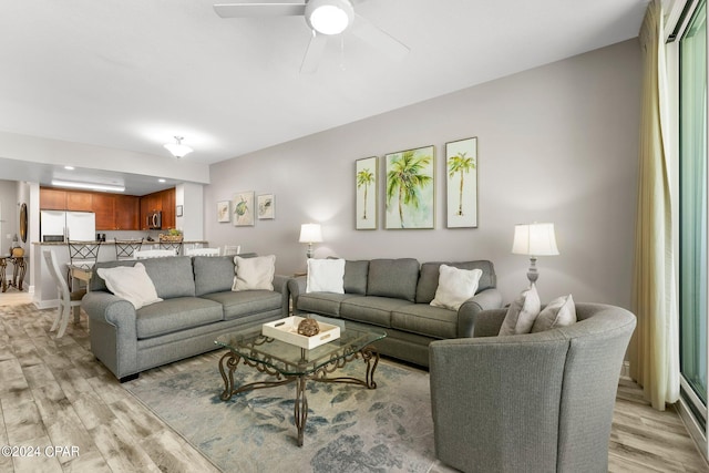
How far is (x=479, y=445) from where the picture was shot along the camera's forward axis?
144 cm

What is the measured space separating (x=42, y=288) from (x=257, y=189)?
12.1 feet

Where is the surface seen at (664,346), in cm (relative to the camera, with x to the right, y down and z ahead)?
(197, 70, 202)

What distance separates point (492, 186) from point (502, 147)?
0.39 metres

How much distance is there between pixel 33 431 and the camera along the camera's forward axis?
1.87 m

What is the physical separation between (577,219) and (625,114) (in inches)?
35.6

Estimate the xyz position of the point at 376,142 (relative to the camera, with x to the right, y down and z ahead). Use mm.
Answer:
(283, -1232, 4148)

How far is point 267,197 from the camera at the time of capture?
5.55 meters

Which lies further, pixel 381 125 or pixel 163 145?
pixel 163 145

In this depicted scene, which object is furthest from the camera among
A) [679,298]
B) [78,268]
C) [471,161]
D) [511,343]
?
[78,268]

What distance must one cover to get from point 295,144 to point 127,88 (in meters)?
2.32

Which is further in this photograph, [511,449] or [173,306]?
[173,306]

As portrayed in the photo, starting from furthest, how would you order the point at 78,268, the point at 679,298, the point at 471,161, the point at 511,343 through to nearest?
the point at 78,268, the point at 471,161, the point at 679,298, the point at 511,343

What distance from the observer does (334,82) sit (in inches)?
128

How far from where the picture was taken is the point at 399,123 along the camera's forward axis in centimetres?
393

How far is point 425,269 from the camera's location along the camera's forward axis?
335 cm

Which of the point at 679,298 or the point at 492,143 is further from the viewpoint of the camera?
the point at 492,143

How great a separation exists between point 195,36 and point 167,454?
284 cm

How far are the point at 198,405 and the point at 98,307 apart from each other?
123 cm

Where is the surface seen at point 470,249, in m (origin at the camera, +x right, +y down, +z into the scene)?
(1.23, 0.14, 3.37)

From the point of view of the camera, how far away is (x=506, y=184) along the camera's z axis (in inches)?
124

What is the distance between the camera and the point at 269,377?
258 centimetres

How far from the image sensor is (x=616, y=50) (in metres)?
2.62
